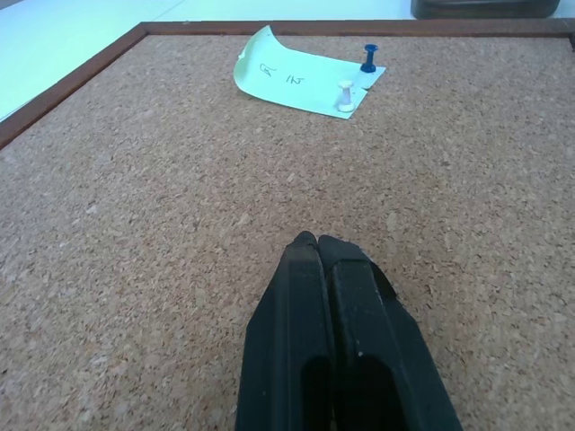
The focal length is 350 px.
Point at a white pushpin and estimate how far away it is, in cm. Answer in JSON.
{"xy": [346, 105], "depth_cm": 15.9}
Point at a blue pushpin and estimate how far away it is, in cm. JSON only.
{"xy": [368, 66], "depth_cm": 17.8}
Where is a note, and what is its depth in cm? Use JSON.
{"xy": [282, 75], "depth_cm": 18.5}
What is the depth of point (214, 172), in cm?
14.1
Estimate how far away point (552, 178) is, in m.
0.118
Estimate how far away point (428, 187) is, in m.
0.122
